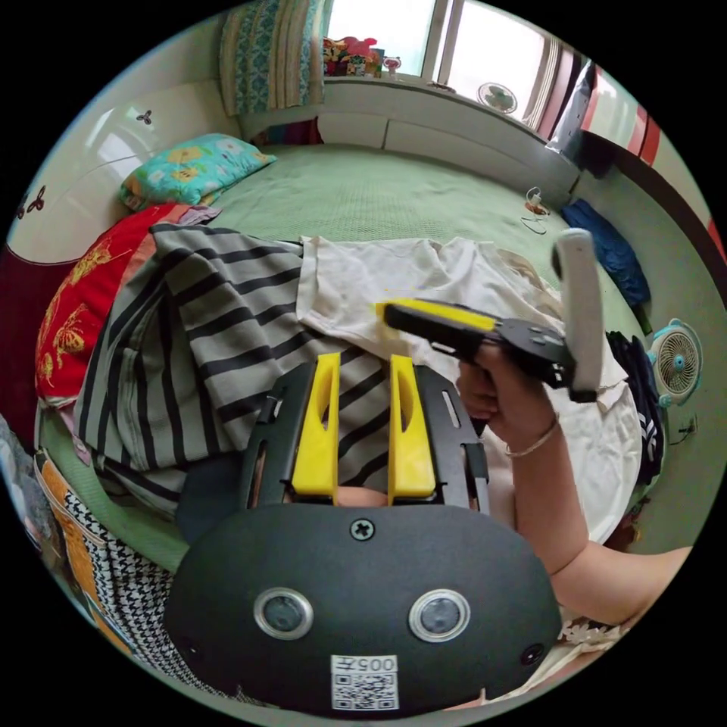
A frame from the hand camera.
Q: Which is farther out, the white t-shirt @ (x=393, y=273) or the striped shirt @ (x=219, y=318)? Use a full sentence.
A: In terms of distance to the camera, between the white t-shirt @ (x=393, y=273) and the striped shirt @ (x=219, y=318) the larger belongs to the white t-shirt.
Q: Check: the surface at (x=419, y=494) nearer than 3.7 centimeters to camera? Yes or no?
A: no
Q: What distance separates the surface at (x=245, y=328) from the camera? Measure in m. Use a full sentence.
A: From where the picture was taken, the surface at (x=245, y=328) is about 0.159 meters away.
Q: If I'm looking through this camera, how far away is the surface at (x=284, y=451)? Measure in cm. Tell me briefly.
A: The surface at (x=284, y=451) sits 7.1 centimeters from the camera.
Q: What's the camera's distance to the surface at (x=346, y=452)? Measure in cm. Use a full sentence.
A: The estimated depth of the surface at (x=346, y=452) from the camera is 19.3 centimeters.
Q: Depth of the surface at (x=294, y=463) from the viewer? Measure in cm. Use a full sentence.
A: The surface at (x=294, y=463) has a depth from the camera of 6.8 centimeters.
